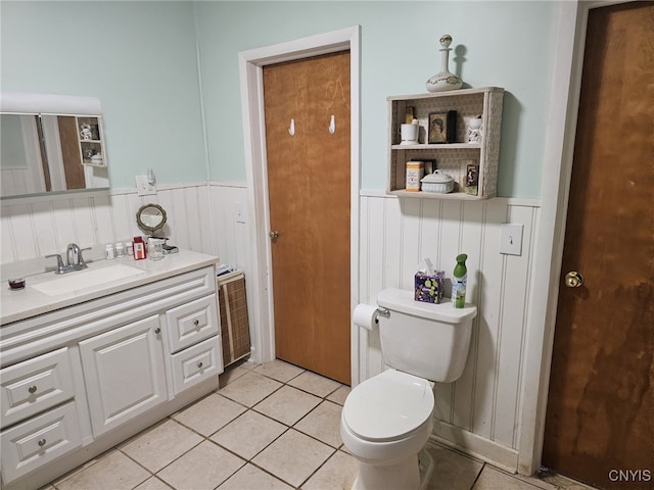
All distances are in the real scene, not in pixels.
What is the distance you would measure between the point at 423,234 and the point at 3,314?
1756 mm

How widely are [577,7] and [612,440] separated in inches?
66.8

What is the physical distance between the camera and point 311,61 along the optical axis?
2307 mm

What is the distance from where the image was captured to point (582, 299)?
1.71 metres

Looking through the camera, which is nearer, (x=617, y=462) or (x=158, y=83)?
(x=617, y=462)

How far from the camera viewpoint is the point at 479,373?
195 cm

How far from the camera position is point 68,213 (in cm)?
223

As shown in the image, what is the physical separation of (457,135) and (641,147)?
651mm

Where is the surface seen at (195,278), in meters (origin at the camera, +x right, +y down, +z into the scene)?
(-0.72, 0.18, 2.31)

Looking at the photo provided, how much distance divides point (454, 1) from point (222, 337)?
7.22 feet

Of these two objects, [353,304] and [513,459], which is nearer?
[513,459]

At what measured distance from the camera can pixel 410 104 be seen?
1.91 metres

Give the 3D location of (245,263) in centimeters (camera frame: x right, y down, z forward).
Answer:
(-54, 13, 281)

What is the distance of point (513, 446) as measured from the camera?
1911 mm

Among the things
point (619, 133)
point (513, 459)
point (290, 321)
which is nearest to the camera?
point (619, 133)

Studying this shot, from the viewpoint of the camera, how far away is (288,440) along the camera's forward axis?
7.00 ft

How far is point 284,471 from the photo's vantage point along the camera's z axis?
194 centimetres

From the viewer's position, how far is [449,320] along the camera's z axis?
178cm

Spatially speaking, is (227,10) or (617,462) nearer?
(617,462)

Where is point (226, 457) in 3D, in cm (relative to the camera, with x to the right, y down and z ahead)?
(-48, 102, 202)

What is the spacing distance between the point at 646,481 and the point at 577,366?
51 centimetres

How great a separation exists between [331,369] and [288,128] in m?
1.50

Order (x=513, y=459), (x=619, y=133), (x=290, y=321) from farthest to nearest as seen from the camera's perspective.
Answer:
(x=290, y=321), (x=513, y=459), (x=619, y=133)
